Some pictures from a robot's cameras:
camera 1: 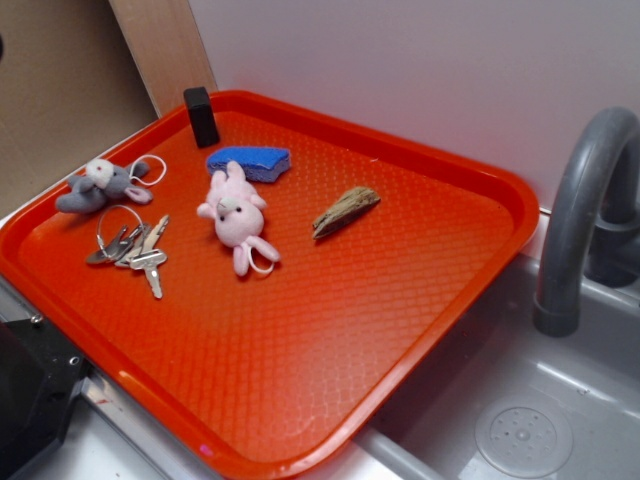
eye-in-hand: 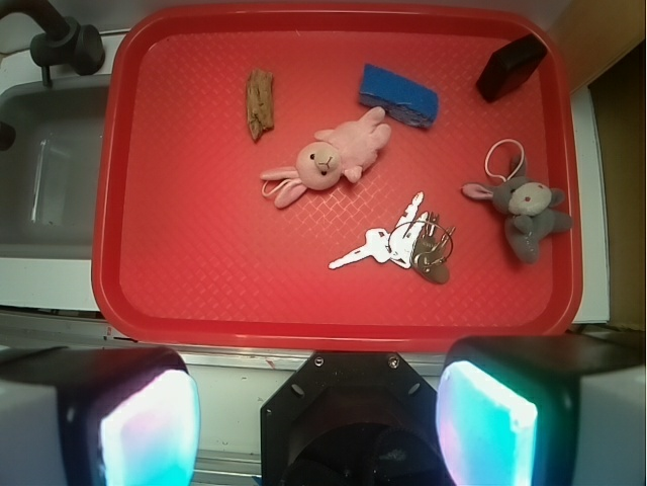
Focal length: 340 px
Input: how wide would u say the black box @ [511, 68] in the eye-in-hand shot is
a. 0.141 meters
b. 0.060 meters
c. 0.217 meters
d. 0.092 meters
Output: b
